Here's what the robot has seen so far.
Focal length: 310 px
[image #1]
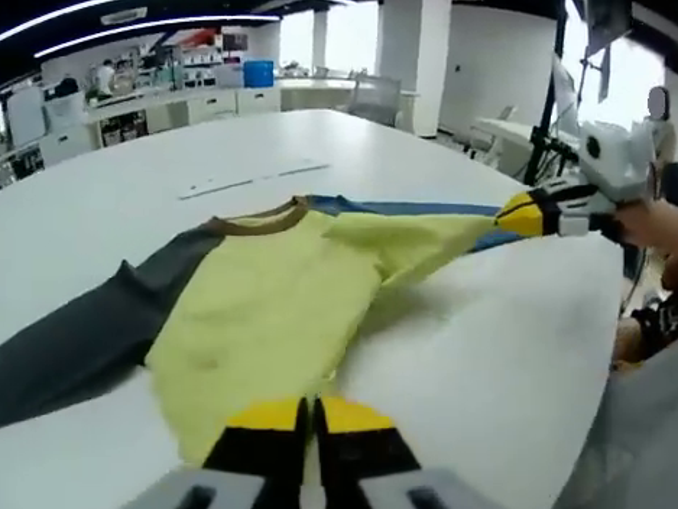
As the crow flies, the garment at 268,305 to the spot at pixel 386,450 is 18.8 cm.
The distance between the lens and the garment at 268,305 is 24.9 cm.
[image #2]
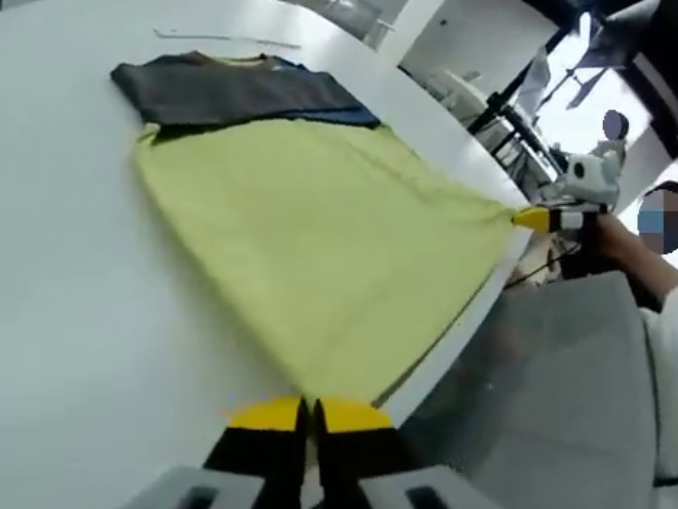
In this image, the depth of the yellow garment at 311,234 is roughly 22.6 cm.
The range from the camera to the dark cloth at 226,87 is 29.2 cm.
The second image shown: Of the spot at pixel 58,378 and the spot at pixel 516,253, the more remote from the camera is the spot at pixel 516,253.
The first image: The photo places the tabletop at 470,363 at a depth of 23.5 cm.
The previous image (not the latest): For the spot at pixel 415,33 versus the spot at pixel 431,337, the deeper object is the spot at pixel 415,33.
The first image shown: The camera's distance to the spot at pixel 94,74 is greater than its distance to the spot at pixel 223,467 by 359.8 cm.
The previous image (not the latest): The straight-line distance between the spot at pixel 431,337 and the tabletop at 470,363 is 4.3 cm.
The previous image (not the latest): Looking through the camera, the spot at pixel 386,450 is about 7.7 cm away.
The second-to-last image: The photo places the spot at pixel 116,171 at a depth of 54.3 cm.
